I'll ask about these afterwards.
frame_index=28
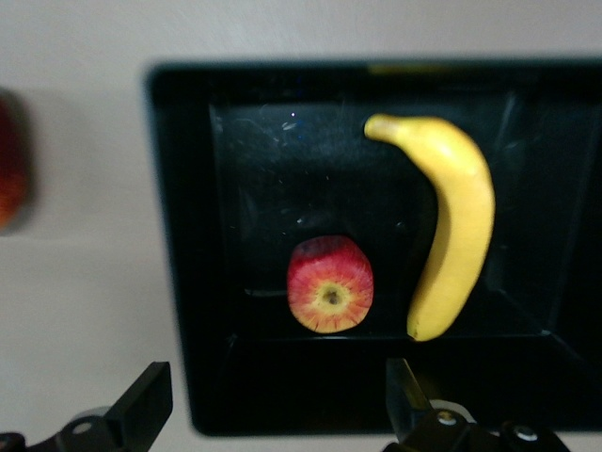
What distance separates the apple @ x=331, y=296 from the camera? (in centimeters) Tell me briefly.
26.2 cm, roughly.
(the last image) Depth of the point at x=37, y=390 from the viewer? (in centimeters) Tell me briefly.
Looks like 36.6 cm.
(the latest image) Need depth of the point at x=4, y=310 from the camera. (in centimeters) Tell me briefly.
33.7 cm, roughly.
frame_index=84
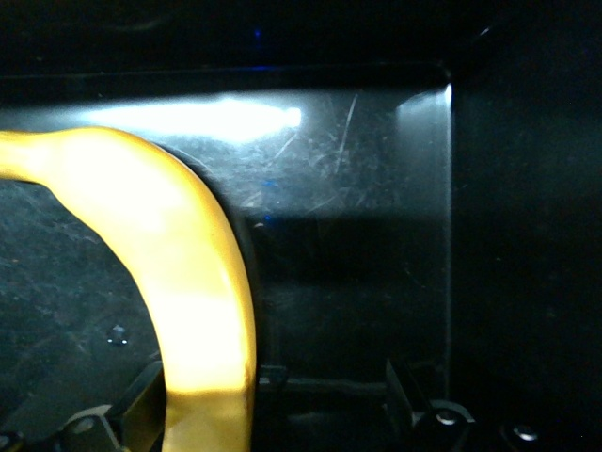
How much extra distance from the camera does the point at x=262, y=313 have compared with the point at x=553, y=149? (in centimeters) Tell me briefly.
Roughly 5.7 cm.
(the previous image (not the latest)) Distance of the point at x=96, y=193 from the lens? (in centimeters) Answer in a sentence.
I'd say 30.3 cm.
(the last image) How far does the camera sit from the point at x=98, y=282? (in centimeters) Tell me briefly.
15.7 cm.
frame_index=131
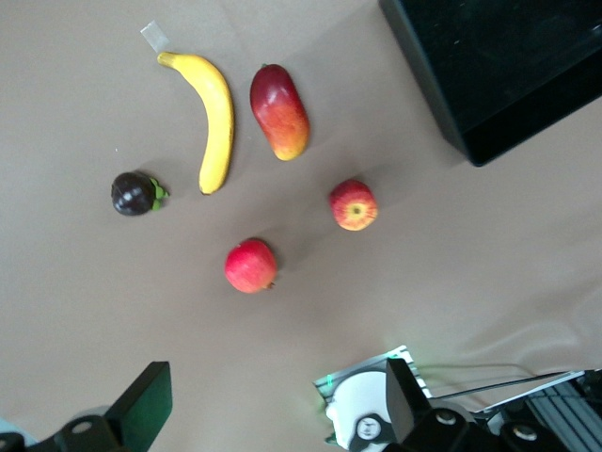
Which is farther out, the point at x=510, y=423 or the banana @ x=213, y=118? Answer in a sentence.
The banana @ x=213, y=118 is more distant.
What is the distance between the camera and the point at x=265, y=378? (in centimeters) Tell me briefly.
71.2 cm.
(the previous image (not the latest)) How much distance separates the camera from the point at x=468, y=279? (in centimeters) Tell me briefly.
15.1 cm from the camera.
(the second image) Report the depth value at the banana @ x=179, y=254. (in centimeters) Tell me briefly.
12.2 cm.
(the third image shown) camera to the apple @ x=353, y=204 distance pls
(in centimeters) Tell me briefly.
Looks like 50.4 cm.
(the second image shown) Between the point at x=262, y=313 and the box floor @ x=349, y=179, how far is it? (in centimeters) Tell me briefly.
Just about 7.0 cm.
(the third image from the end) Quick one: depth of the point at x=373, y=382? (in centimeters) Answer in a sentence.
It's roughly 29.7 cm from the lens.
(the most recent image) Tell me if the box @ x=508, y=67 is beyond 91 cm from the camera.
no
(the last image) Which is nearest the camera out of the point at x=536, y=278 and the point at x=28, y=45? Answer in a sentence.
The point at x=28, y=45 is closer.
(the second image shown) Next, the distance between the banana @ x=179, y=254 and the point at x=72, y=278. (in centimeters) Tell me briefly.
Just about 6.9 cm.
